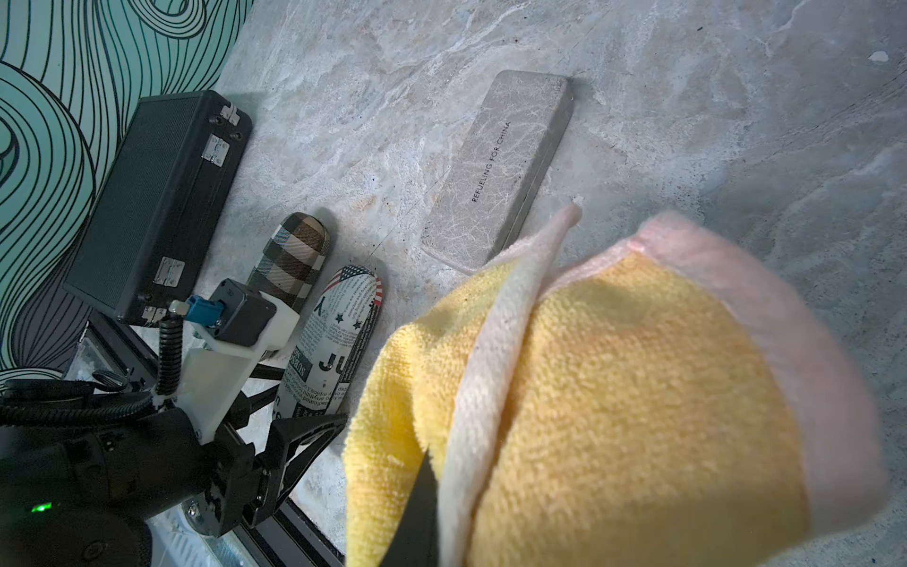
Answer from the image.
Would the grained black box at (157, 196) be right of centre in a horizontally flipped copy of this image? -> yes
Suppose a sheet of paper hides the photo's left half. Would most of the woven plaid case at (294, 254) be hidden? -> yes
